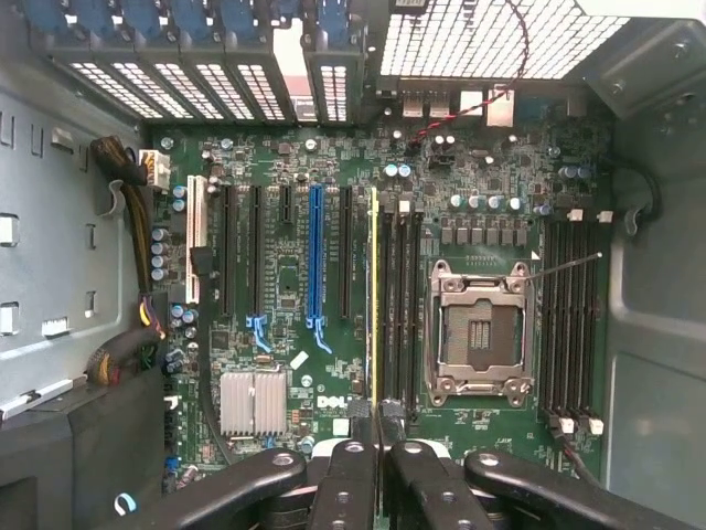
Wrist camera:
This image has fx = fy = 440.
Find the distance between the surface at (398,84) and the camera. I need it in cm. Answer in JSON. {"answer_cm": 27.2}
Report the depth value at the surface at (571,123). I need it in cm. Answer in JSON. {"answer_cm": 30.0}
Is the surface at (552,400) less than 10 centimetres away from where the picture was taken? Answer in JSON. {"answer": false}
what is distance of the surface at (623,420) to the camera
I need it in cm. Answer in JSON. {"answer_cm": 28.9}
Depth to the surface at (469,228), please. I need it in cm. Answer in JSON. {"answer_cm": 30.3}
